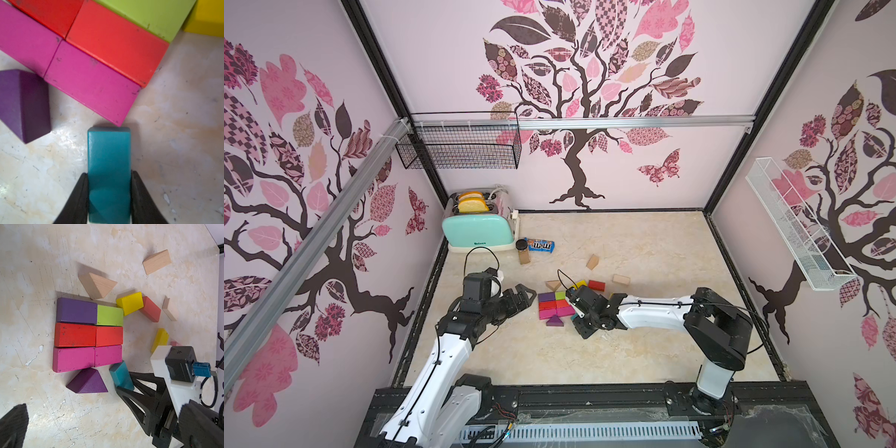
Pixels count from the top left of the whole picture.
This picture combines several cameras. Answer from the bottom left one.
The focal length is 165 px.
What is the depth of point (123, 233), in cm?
31.9
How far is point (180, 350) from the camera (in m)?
0.201
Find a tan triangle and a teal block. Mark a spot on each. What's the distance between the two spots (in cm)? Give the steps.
Tan triangle: at (97, 286), depth ≈ 23.8 cm
Teal block: at (121, 375), depth ≈ 28.8 cm
Difference in the image plane ≈ 14.1 cm
Depth difference = 28.8 − 23.8 = 5.0 cm
Total distance = √(difference in the image plane² + depth difference²) = √(14.1² + 5.0²) = 15.0 cm
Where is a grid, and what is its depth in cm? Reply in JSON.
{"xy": [88, 334], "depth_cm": 24.4}
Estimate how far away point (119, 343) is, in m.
0.287
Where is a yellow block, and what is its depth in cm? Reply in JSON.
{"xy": [129, 303], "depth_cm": 30.6}
